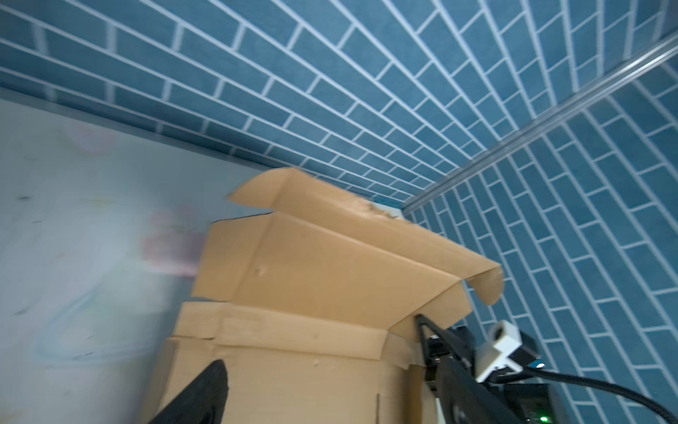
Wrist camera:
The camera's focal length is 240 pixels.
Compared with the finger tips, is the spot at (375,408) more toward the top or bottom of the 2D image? Bottom
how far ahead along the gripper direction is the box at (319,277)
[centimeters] Around 16.9 centimeters
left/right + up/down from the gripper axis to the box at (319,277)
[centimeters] 1.0 centimeters left, 8.6 centimeters down
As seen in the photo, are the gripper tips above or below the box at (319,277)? Below
